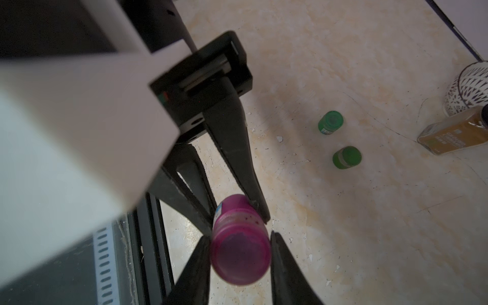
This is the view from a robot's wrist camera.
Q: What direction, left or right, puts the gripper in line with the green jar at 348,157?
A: right
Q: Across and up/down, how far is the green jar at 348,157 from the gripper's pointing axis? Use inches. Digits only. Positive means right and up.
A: [7.2, -2.2]
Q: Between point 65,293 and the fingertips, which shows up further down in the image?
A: point 65,293
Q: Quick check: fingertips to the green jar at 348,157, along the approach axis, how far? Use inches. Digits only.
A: 7.5
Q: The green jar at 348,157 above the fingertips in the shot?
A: yes
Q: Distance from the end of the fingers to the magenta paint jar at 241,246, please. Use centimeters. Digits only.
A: 1.0
